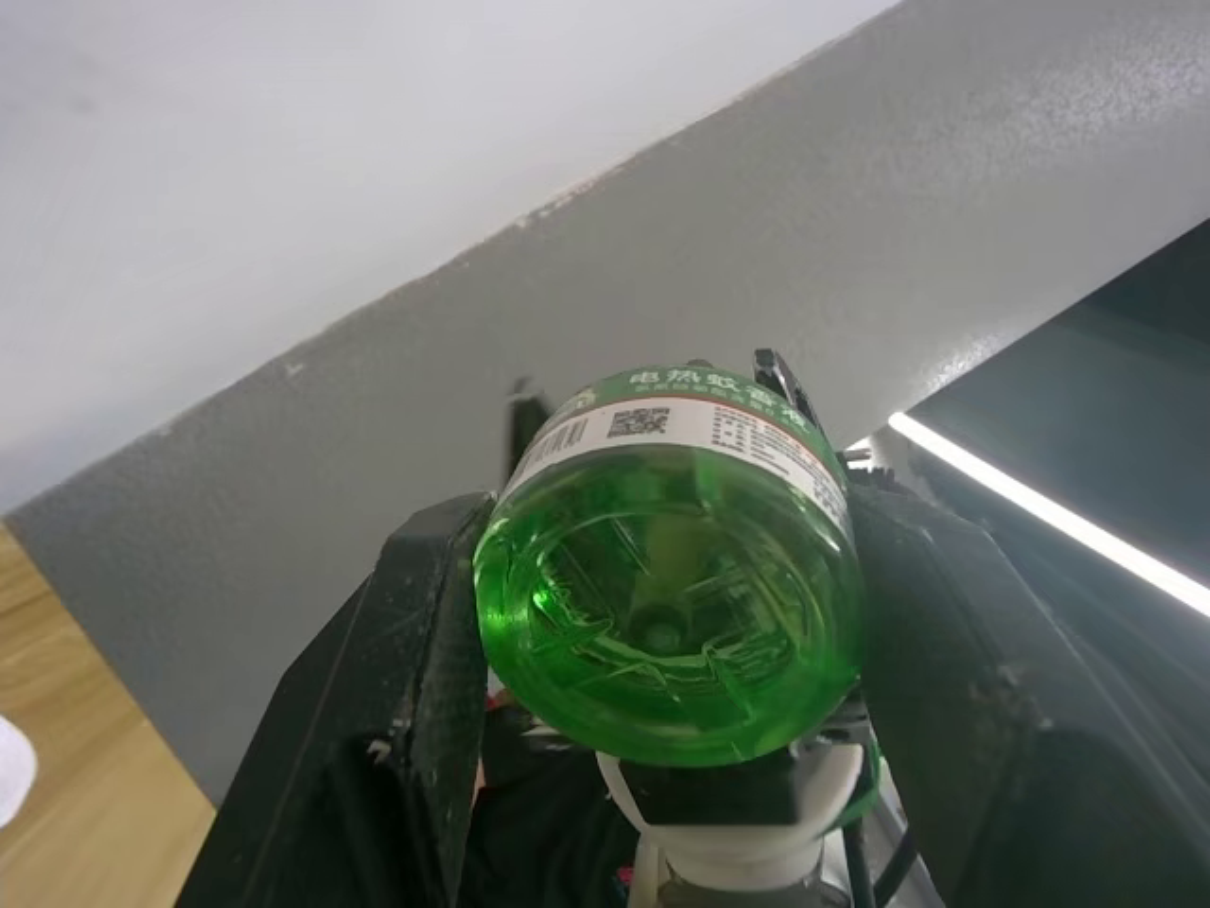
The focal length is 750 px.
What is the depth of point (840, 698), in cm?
8.4
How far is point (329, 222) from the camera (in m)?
0.420
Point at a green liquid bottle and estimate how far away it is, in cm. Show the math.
Pixel: (670, 577)
Opposite edges: (668, 367), (668, 765)
Size in pixels = 765 − 367 = 398 px
True size ≈ 4.7 cm
Depth = focal length × true size / size in pixels = 750 × 4.7 / 398 = 8.9 cm
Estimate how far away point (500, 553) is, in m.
0.083
